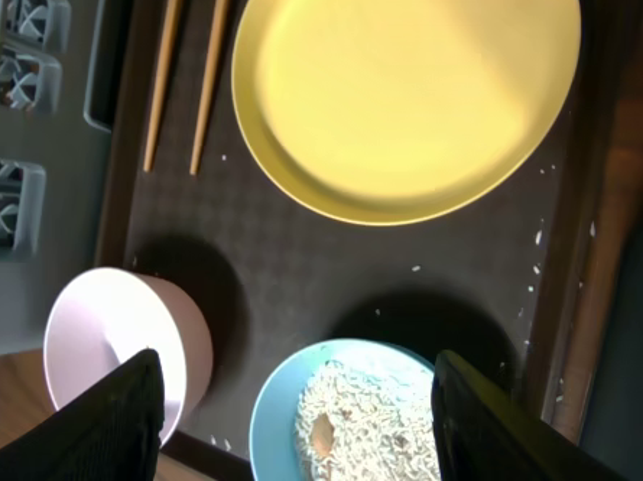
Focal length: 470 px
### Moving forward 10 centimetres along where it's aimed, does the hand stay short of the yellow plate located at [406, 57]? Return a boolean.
true

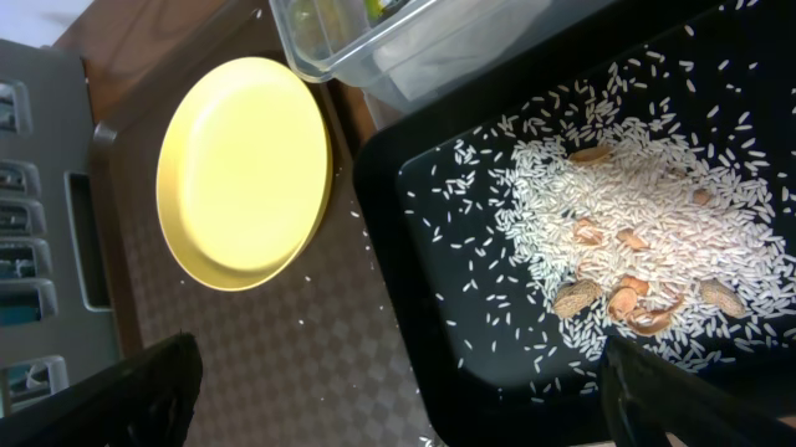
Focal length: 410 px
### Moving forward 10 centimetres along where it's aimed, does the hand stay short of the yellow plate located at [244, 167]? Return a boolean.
true

